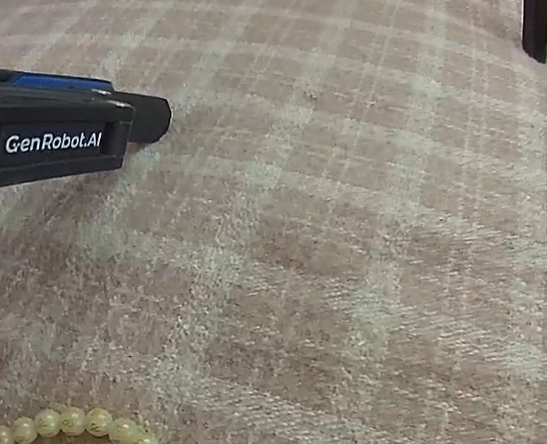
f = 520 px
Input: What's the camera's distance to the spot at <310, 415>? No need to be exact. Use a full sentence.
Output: Looking through the camera, the spot at <310, 415> is about 128 millimetres away.
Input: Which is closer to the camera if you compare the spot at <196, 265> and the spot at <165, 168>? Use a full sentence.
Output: Of the spot at <196, 265> and the spot at <165, 168>, the lower depth value goes to the spot at <196, 265>.
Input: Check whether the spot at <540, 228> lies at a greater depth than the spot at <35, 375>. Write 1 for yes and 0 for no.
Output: 1
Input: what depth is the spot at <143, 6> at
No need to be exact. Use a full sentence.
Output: From the lens, the spot at <143, 6> is about 271 millimetres away.
